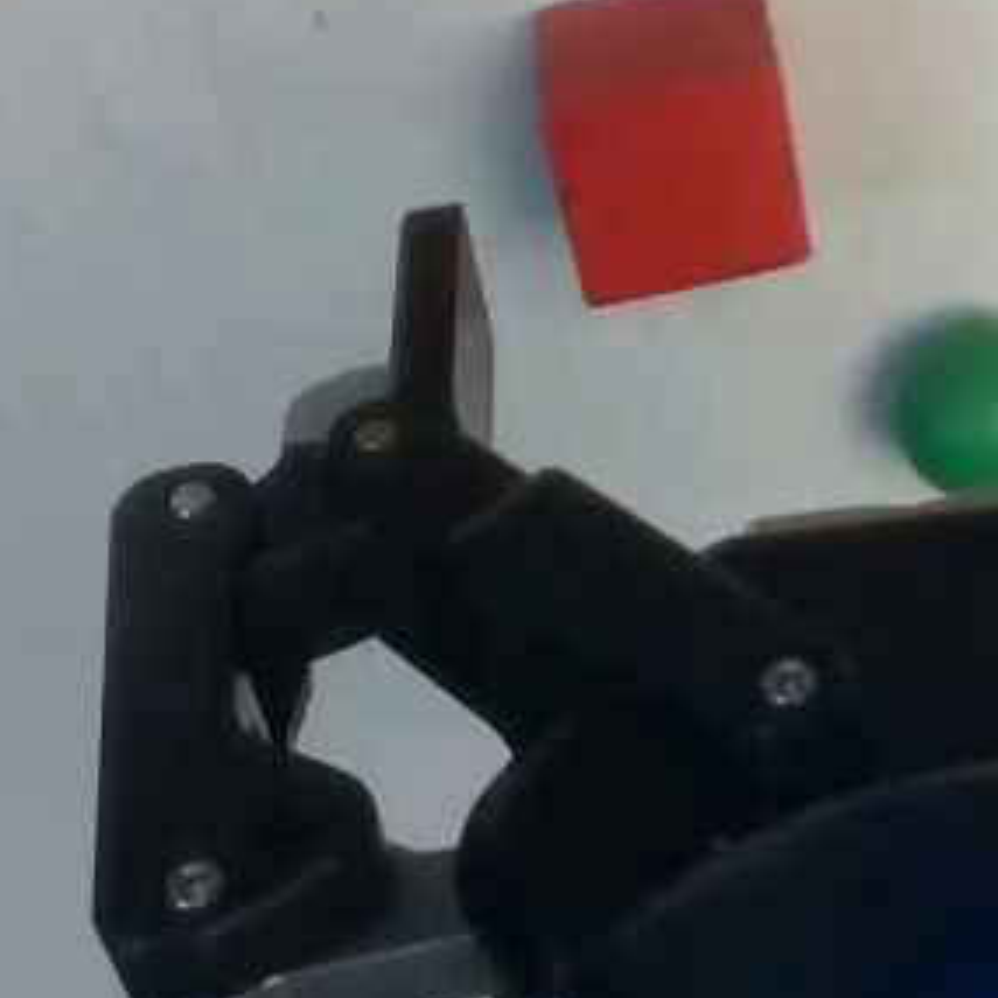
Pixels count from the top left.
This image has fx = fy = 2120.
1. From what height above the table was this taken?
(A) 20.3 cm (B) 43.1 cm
B
